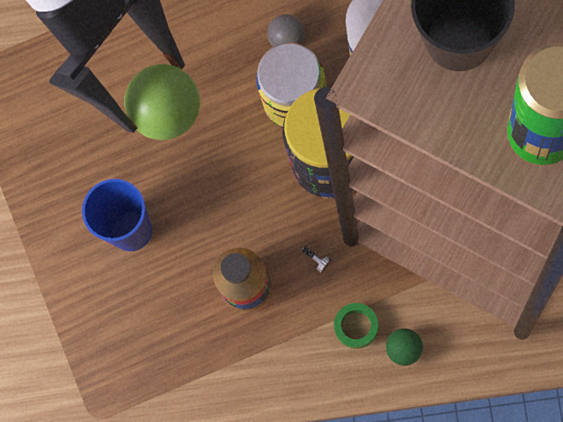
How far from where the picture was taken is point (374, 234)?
1685 mm

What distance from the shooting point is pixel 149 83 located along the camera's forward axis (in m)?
1.348

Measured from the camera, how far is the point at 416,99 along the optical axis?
1.168 m

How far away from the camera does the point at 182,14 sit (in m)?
1.769

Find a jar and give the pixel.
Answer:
[287,77]

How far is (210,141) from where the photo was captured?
1734 millimetres

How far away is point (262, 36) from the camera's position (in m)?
1.756

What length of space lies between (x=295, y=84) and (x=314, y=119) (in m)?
0.070

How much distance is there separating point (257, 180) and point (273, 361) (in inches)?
8.01

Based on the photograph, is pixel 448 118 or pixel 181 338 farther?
pixel 181 338

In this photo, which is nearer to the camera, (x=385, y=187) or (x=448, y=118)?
(x=448, y=118)

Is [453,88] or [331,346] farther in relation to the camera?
[331,346]

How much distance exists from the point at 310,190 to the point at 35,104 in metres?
0.336

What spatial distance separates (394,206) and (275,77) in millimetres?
279

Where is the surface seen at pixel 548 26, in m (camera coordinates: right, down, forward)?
(0.203, -0.140, 1.172)

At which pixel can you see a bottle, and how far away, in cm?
[242,279], 157.8 cm

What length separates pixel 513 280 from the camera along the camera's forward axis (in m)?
1.530

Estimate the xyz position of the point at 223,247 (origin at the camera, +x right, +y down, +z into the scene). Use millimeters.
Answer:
(-64, 40, 1706)

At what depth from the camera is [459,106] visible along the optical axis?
1.164 m
